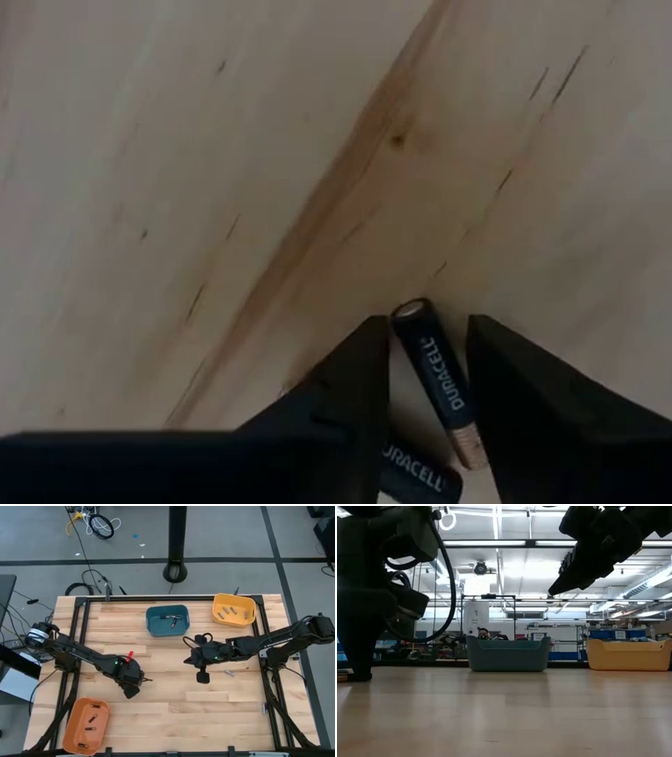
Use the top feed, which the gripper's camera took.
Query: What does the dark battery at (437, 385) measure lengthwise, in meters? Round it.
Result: 0.04 meters
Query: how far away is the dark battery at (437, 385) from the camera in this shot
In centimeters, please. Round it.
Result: 10 centimeters
